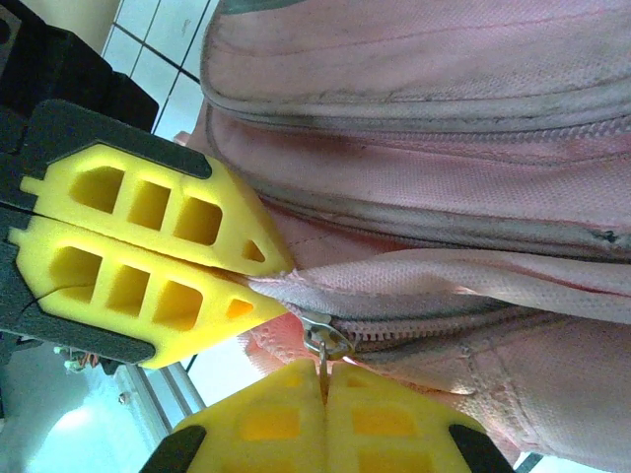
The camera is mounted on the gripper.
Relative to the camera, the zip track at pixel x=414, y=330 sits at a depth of 0.08 m.
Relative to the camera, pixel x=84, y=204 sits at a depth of 0.09 m.
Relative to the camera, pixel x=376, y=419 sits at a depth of 0.07 m.
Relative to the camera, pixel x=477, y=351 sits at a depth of 0.08 m.
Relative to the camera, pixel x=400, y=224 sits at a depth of 0.10 m.
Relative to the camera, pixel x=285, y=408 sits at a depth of 0.07 m.
